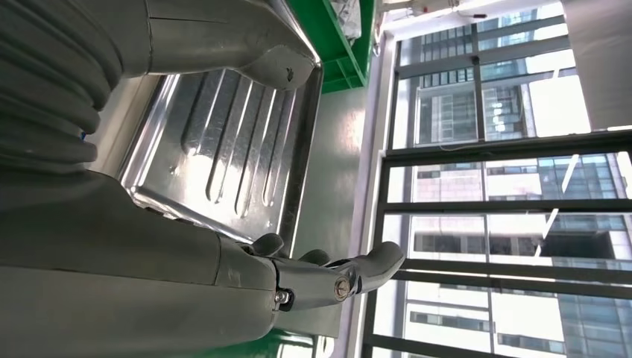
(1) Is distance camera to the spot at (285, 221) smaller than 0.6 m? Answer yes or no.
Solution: yes
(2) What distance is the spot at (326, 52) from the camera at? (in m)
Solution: 0.529 m
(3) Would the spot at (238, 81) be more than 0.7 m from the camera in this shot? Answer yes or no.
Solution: no
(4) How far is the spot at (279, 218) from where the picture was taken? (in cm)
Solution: 40.1 cm
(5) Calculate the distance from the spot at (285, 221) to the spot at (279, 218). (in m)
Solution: 0.013 m
